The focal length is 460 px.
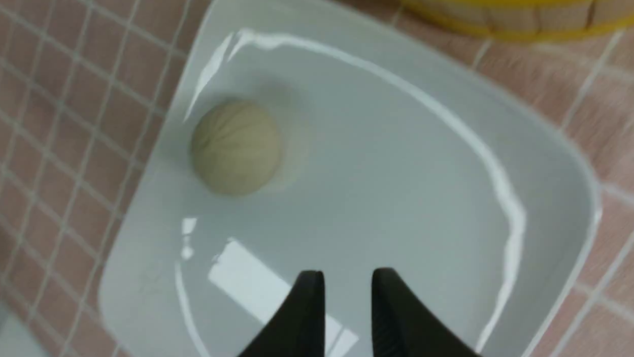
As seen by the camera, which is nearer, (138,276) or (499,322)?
(499,322)

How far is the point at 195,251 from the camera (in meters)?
0.32

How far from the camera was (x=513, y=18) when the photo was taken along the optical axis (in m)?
0.18

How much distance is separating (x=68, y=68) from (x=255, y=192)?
22.9 cm

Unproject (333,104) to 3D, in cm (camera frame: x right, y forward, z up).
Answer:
(0.9, 25.9, 4.1)

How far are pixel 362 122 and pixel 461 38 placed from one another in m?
0.06

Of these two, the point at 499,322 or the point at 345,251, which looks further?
the point at 345,251

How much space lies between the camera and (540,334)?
212 millimetres

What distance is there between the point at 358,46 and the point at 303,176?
0.08m

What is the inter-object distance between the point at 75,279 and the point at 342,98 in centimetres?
29.1

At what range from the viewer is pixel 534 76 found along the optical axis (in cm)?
21.0

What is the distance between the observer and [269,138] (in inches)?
10.36

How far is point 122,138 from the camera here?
363 millimetres

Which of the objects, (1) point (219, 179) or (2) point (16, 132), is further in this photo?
(2) point (16, 132)

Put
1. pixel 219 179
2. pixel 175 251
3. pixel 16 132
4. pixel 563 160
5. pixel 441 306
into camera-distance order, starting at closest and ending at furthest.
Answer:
1. pixel 563 160
2. pixel 441 306
3. pixel 219 179
4. pixel 175 251
5. pixel 16 132

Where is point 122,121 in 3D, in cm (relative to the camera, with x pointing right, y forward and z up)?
(-15.1, 36.3, 4.5)

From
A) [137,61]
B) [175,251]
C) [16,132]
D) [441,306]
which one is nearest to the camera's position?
[441,306]

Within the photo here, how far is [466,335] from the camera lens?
0.737ft

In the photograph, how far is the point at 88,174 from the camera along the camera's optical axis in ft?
1.27

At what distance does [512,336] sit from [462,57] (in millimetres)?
137

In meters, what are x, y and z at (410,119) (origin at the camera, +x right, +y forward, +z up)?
(0.048, 0.235, 0.030)

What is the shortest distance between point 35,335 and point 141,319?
16.2cm

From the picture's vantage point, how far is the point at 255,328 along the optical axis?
292mm
